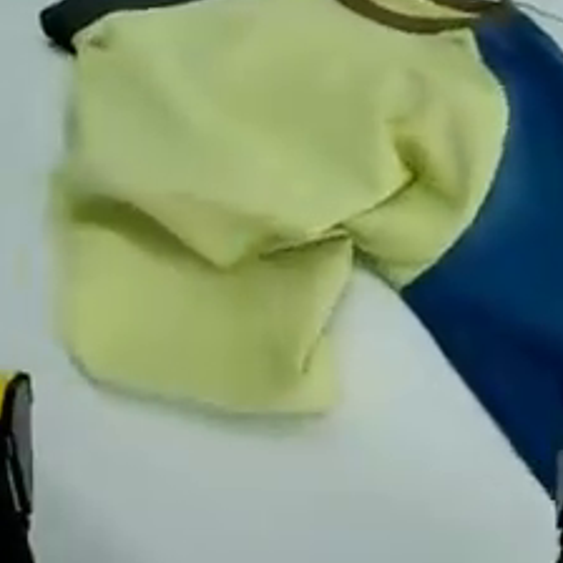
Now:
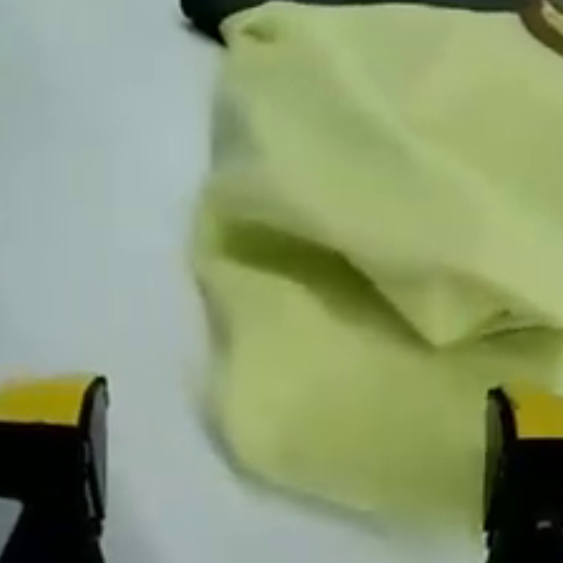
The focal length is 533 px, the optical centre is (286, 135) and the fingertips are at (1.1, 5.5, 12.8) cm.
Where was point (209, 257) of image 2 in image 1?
[64, 225]
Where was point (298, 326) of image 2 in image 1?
[127, 268]
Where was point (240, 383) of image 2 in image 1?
[87, 316]
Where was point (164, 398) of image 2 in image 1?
[39, 336]
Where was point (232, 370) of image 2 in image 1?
[79, 308]
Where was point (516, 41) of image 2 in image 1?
[320, 10]
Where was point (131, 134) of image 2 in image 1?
[5, 141]
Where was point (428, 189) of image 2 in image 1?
[218, 150]
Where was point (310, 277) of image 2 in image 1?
[133, 230]
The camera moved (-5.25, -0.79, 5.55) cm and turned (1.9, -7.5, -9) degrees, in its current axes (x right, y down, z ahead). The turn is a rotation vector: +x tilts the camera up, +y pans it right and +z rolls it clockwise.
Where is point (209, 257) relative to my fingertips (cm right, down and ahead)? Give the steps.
In image 1: (64, 225)
Lens distortion: too large to triangulate
Depth ≈ 18.8 cm
Right of the camera = (x - centre x) × depth / focal length = (209 - 286) × 18.8 / 533 = -2.7 cm
Down from the camera = (y - centre y) × depth / focal length = (257 - 135) × 18.8 / 533 = 4.3 cm
From the fingertips = (right, down, depth) - fingertips = (-2.7, 4.3, 18.8) - (1.1, 5.5, 12.8) = (-3.8, -1.2, 6.0) cm
If I closed now, would that point be between the fingertips? no
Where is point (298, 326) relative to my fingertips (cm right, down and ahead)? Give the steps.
In image 1: (127, 268)
Lens distortion: too large to triangulate
Depth ≈ 16.3 cm
Right of the camera ≈ 0.4 cm
Down from the camera ≈ 6.2 cm
From the fingertips = (right, down, depth) - fingertips = (0.4, 6.2, 16.3) - (1.1, 5.5, 12.8) = (-0.7, 0.7, 3.5) cm
If I closed now, would that point be between the fingertips? no
